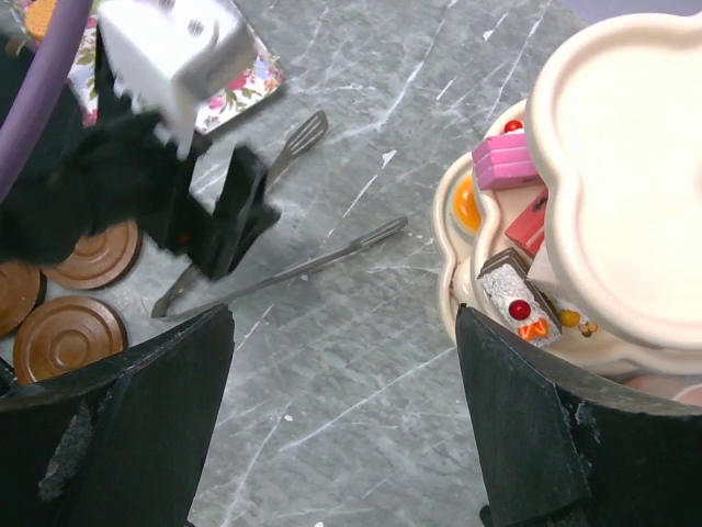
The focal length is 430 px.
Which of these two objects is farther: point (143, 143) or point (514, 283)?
point (514, 283)

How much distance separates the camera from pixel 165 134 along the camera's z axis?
0.225 m

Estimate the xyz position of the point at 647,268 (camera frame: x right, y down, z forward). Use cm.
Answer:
(14.6, 0.4, 21.6)

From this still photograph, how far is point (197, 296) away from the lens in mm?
451

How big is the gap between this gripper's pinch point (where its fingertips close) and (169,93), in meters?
0.131

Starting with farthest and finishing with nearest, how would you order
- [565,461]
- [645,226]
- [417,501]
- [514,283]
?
[417,501], [514,283], [645,226], [565,461]

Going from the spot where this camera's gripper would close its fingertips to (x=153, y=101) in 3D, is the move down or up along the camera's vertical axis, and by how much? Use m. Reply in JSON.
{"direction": "up", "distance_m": 0.097}

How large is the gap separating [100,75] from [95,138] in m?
0.055

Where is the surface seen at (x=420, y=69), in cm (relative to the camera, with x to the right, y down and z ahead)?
(7.1, -22.1, 49.8)

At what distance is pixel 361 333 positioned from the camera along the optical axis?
44.8 centimetres

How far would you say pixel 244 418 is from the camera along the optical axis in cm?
43.2

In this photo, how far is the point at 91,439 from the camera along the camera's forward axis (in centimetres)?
7.2

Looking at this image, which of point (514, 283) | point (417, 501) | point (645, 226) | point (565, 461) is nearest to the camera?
point (565, 461)

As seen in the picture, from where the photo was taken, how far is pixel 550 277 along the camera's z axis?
10.98 inches

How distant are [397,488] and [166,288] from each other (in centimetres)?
31.1

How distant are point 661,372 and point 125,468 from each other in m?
0.335

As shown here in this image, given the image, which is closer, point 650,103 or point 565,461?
point 565,461

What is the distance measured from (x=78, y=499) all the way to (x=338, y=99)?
1.560 ft

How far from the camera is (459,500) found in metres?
0.423

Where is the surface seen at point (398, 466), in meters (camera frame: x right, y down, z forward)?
(0.039, 0.204, 0.427)

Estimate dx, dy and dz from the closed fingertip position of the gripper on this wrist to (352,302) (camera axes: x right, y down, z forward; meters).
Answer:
(-0.001, 0.025, 0.304)

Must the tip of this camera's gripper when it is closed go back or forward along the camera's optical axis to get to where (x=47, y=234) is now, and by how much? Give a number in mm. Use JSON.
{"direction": "forward", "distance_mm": 44}

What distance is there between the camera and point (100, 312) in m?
0.436

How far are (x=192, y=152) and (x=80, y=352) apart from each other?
32.1cm

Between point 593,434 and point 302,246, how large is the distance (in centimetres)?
41.4

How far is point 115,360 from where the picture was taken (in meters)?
0.094
